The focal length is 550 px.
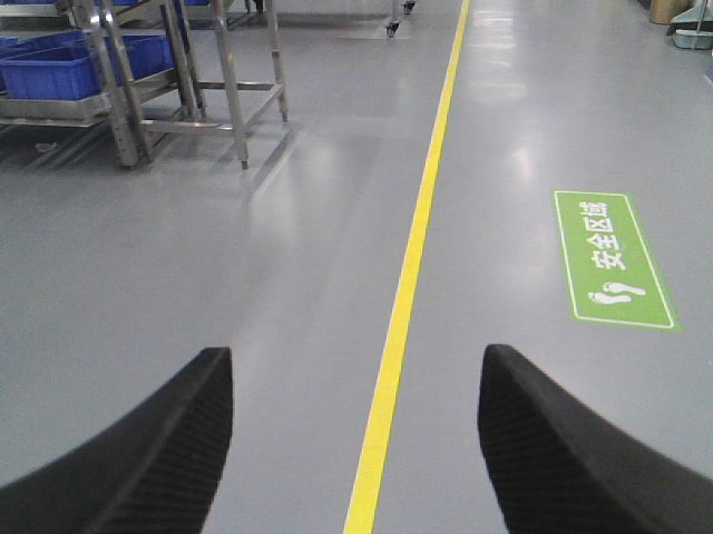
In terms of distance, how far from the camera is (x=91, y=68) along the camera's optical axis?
7.592 ft

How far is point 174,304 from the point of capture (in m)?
1.75

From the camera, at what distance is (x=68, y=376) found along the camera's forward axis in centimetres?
151.3

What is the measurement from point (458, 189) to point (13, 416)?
5.601 ft

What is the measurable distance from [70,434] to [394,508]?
31.79 inches

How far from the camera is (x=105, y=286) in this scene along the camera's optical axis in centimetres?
184.4

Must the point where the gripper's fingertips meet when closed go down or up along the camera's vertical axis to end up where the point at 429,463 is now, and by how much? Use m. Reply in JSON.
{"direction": "down", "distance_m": 0.450}

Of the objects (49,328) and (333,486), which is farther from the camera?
(49,328)

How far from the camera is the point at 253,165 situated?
8.409 feet

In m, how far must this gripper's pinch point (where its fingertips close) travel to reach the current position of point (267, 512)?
1.19

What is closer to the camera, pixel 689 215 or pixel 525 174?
pixel 689 215

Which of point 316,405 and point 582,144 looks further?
point 582,144

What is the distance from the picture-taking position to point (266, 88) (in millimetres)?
2919

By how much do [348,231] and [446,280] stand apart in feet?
1.48

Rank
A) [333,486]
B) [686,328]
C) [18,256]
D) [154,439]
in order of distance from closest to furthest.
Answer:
[154,439], [333,486], [686,328], [18,256]

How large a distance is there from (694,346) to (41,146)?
2.96 meters

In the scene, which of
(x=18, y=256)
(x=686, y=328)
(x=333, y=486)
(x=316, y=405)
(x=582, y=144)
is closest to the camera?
(x=333, y=486)

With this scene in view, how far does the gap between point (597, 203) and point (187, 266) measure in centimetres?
156.7

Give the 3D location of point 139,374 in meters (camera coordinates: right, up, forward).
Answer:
(-0.588, -0.342, 1.507)

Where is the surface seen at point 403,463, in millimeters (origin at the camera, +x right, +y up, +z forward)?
(107, -486, 1249)

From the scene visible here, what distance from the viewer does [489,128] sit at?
2.81 meters

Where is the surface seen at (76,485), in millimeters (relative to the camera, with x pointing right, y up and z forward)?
(-34, -29, 68)

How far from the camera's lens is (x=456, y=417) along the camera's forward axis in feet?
4.42

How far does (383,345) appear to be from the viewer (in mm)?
1559

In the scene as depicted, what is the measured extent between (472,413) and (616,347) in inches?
15.45

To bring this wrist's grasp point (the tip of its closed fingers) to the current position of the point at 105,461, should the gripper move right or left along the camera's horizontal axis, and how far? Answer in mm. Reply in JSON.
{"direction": "left", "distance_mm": 34}

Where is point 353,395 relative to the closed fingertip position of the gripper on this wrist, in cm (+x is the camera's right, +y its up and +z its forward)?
(-0.7, -34.7, 129.3)
